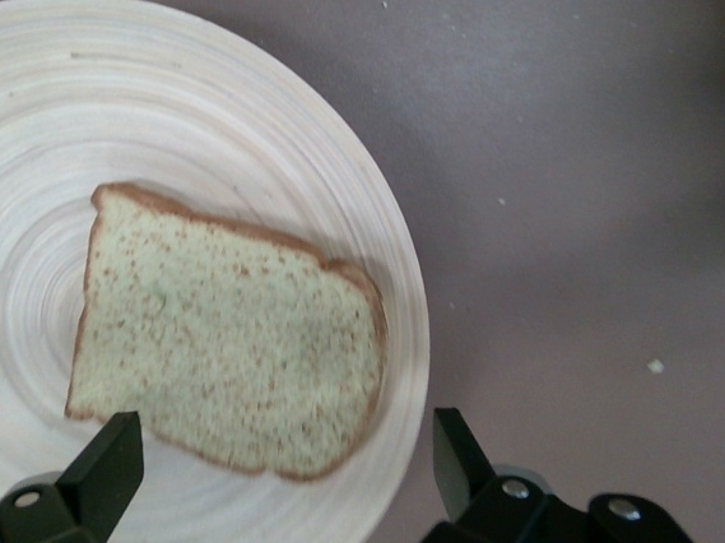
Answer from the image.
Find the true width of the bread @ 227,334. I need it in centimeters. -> Approximately 12.9 cm
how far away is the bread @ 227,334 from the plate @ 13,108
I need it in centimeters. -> Approximately 13.1 cm
